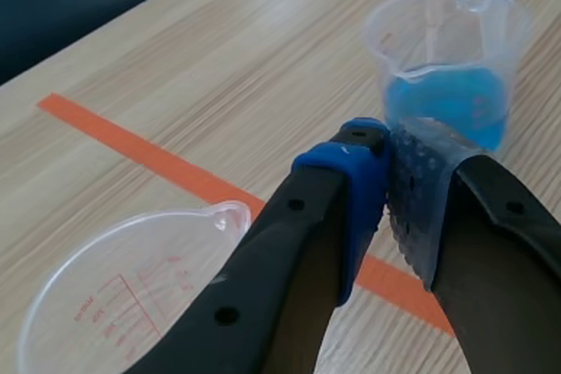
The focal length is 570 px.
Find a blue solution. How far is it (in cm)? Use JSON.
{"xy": [466, 100], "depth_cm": 31.0}
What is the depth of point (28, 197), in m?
0.397
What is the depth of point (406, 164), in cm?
10.8
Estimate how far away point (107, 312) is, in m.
0.232
